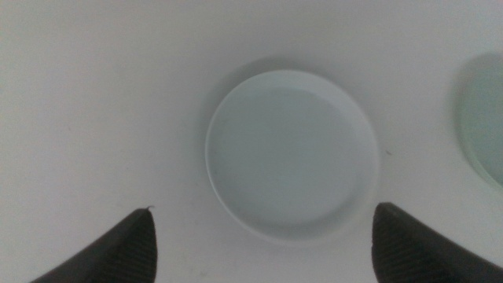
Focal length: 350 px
Operator: Left or right: which way must the jaws travel to line up with the white bowl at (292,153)? Use a full sentence.
Robot: Compared with the jaws, the white bowl is off to the right.
Operator: How far away does the white bowl sit from the point where this was shot? Use a full sentence.
Robot: The z-distance from the camera to the white bowl is 15.2 inches.
